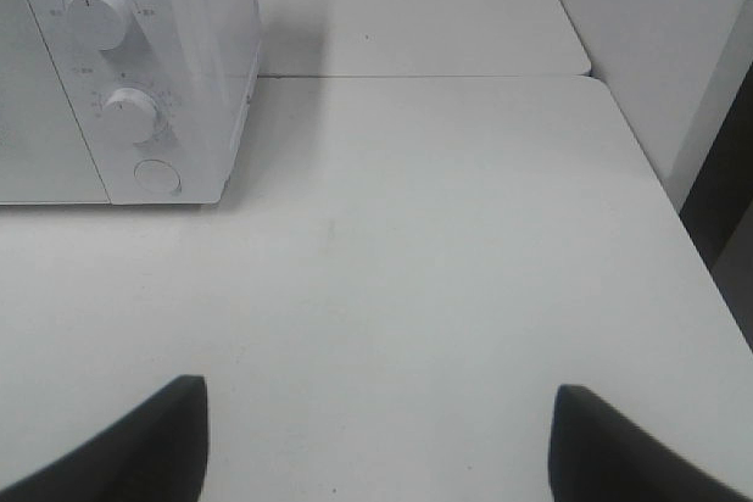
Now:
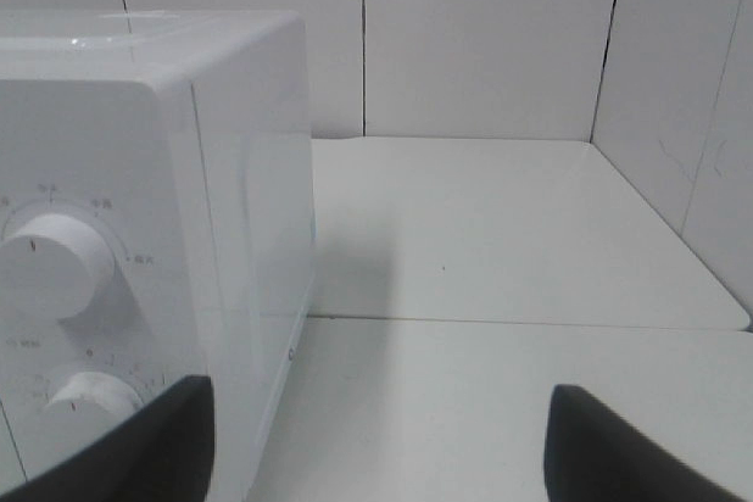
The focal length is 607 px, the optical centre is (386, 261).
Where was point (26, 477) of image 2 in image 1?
[93, 158]
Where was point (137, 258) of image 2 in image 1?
[144, 12]
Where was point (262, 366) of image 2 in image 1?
[228, 99]
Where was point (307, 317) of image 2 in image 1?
[258, 76]
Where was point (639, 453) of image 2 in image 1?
on the gripper
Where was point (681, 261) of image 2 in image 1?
[556, 25]
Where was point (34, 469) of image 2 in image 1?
[98, 153]
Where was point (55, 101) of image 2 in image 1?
out of view
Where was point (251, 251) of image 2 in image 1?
[211, 14]
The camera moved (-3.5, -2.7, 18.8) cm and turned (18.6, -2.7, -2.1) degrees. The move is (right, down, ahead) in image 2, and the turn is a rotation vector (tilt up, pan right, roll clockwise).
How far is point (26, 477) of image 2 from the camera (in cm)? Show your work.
In image 1: (93, 158)
Lens distortion: small
Without the rotation = (93, 158) rotated by (-18.6, 2.7, 2.1) degrees = (129, 347)
Parallax in y = 347 - 477 = -130 px
Pixels from centre = 347 - 261 = 86 px
Depth = (focal length * move down - pixels from centre * move ahead) / parallax = (607 * (-2.7) - 86 * 18.8) / (-130) = (-1638.9 - 1616.8) / (-130) = -3255.7 / (-130) = 25.0 cm
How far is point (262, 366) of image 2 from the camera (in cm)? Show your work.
In image 1: (228, 99)
Lens distortion: small
Without the rotation = (228, 99) rotated by (-18.6, 2.7, 2.1) degrees = (265, 296)
Parallax in y = 296 - 366 = -70 px
Pixels from centre = 296 - 261 = 35 px
Depth = (focal length * move down - pixels from centre * move ahead) / parallax = (607 * (-2.7) - 35 * 18.8) / (-70) = (-1638.9 - 658) / (-70) = -2296.9 / (-70) = 32.8 cm
